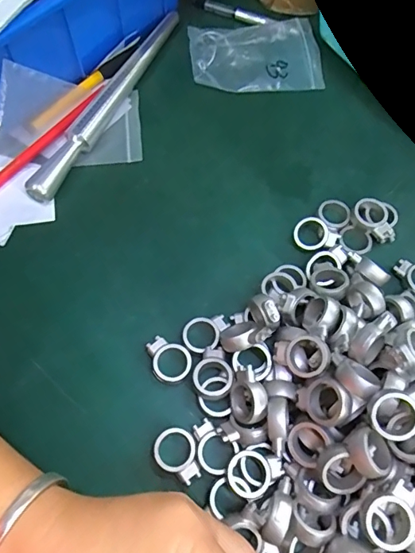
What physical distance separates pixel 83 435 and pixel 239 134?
10.72 inches

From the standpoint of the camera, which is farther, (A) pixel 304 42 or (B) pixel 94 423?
(A) pixel 304 42

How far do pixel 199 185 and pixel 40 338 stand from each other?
17.3 centimetres

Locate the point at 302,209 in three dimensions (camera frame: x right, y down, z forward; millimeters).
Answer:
(76, -54, 356)

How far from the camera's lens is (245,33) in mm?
419

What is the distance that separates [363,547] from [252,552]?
64 millimetres

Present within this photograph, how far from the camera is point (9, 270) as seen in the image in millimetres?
334

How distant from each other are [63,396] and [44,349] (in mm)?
35

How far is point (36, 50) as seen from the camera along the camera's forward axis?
1.129 ft

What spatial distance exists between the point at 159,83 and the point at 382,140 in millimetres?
208

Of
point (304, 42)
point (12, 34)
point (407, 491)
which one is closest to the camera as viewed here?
point (407, 491)

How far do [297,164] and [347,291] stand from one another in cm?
13.1

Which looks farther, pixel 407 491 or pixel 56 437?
pixel 56 437

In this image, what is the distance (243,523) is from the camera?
0.248 m

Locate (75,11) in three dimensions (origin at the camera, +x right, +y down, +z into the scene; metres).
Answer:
(-0.103, -0.208, 0.348)

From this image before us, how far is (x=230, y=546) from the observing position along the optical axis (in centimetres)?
20.2

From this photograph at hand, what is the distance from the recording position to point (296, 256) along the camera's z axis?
336 mm

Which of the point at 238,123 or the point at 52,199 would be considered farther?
the point at 238,123

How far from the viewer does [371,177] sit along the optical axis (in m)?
0.372

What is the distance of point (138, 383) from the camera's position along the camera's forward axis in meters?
0.299

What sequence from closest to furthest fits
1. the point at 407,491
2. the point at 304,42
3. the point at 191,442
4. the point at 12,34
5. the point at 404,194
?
the point at 407,491, the point at 191,442, the point at 12,34, the point at 404,194, the point at 304,42

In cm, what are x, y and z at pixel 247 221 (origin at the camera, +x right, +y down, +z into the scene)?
(3.2, -4.4, 35.2)

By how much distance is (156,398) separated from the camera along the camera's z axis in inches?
11.64
